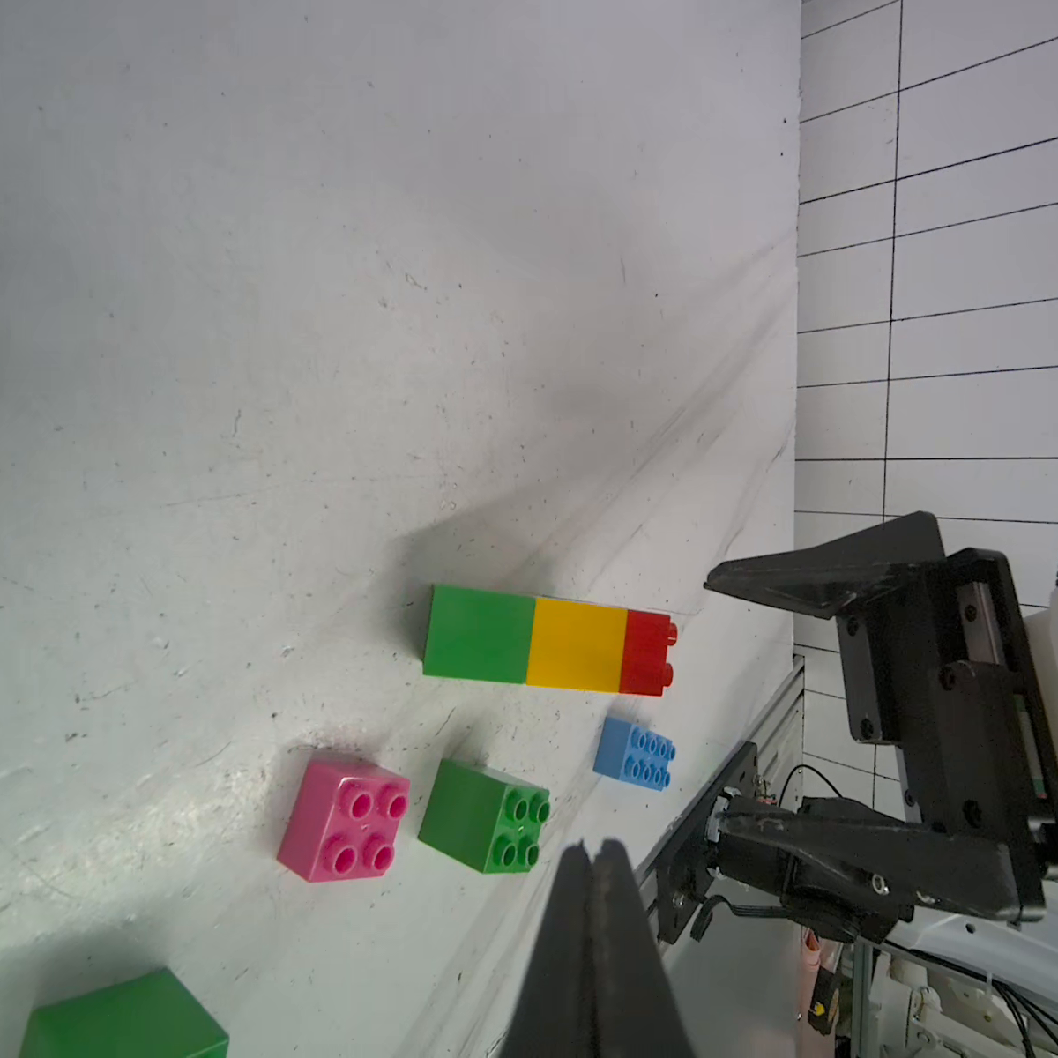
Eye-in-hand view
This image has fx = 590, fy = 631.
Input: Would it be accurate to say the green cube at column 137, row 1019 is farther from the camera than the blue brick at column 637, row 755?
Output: no
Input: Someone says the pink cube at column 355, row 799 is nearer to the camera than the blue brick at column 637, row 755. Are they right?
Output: yes
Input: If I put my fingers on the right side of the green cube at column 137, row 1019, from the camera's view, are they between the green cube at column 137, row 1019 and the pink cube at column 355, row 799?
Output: yes
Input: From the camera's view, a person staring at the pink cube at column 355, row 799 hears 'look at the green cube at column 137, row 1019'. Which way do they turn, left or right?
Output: left
